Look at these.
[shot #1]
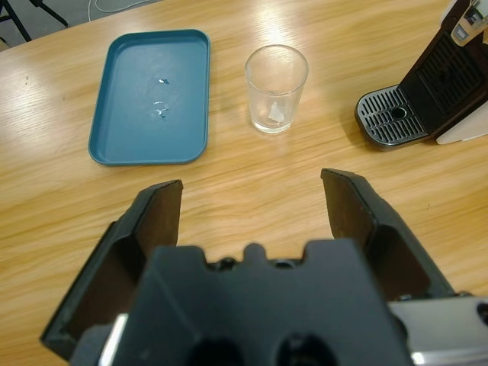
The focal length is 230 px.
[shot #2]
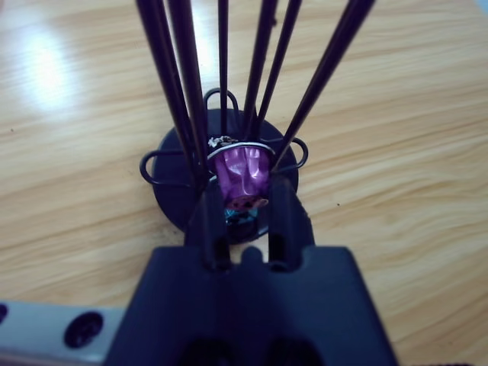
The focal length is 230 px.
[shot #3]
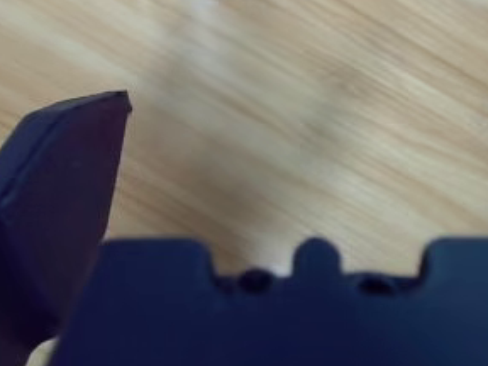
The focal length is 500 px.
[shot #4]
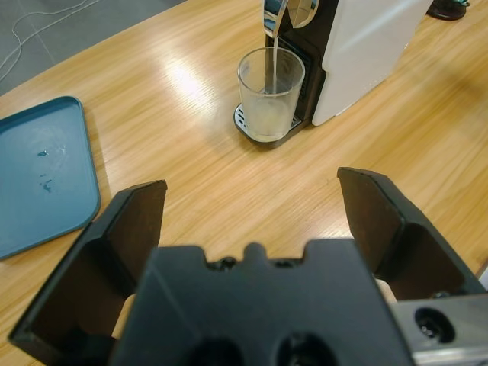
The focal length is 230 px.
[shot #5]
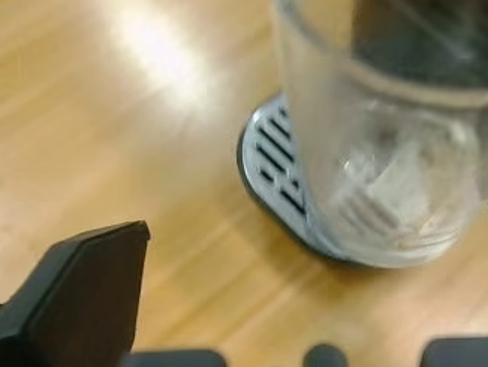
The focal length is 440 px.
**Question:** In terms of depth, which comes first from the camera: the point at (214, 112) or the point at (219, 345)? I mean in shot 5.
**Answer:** The point at (219, 345)

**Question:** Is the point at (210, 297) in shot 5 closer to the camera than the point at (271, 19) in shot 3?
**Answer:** Yes

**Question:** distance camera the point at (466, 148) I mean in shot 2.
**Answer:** 214 mm

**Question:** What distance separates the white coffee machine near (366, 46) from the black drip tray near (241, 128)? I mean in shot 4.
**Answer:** 172 mm

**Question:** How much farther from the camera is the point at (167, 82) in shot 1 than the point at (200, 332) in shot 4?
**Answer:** 314 mm

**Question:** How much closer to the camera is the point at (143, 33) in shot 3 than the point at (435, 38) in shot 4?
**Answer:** 161 mm

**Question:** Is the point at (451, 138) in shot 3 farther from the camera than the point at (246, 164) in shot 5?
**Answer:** Yes

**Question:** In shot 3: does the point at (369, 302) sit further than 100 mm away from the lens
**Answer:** No

